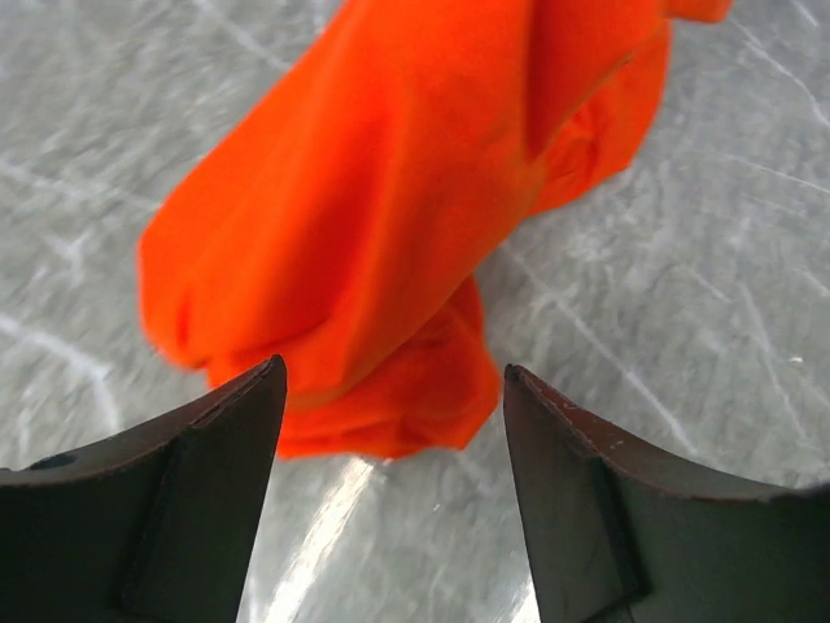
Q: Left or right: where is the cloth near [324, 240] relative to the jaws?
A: left
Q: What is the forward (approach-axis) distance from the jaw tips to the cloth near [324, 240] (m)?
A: 0.056
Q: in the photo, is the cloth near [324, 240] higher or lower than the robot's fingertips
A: higher
